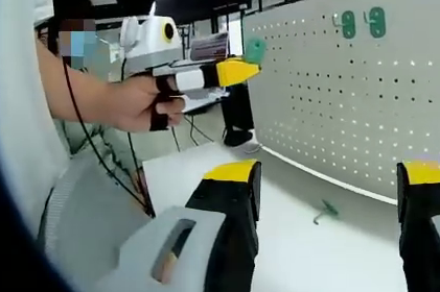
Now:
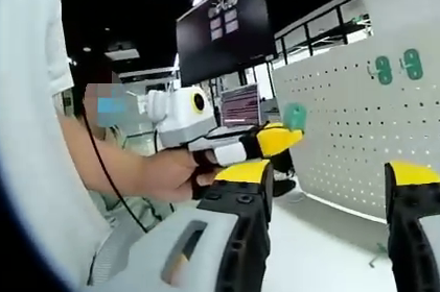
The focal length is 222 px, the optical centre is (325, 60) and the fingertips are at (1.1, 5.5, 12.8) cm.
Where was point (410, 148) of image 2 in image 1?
[364, 106]
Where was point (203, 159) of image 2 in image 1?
[165, 85]
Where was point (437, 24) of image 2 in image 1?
out of view
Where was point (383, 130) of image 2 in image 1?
[340, 85]
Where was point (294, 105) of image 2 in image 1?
[256, 40]
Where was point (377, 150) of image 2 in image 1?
[332, 104]
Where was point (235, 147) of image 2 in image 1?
[195, 74]
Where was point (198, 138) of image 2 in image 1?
[163, 65]
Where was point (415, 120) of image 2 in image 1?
[372, 78]
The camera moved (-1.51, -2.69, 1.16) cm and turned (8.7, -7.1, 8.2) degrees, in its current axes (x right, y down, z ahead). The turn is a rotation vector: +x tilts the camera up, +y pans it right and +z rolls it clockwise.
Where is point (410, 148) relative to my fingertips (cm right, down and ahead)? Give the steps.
Same point in image 1: (364, 106)
Lens distortion: too large to triangulate
Estimated depth: about 31.0 cm
Right of the camera: about 13.3 cm
Down from the camera: about 13.8 cm
From the fingertips = (right, down, depth) - fingertips = (13.3, 13.8, 31.0) - (1.1, 5.5, 12.8) = (12.2, 8.3, 18.2) cm
Is that point where the fingertips would close? no
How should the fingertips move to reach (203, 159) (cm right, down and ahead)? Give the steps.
Same point in image 1: (165, 85)
Lens distortion: too large to triangulate
Estimated depth: about 22.0 cm
Right of the camera: about -14.8 cm
Down from the camera: about 12.0 cm
From the fingertips = (right, down, depth) - fingertips = (-14.8, 12.0, 22.0) - (1.1, 5.5, 12.8) = (-15.9, 6.5, 9.2) cm
Is that point where the fingertips would close? no
